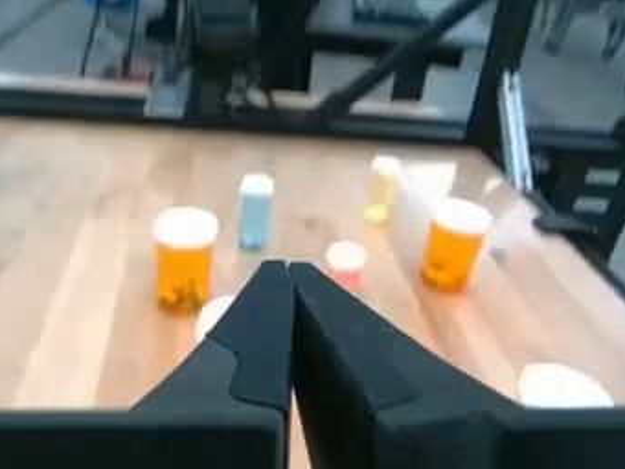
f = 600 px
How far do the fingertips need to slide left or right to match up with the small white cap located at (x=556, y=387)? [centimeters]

15.5 cm right.

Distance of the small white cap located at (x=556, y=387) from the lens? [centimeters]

30.7 cm.

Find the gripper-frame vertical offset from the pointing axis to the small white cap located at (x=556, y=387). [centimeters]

14.6 cm down.

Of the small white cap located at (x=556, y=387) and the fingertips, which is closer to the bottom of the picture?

The small white cap located at (x=556, y=387).

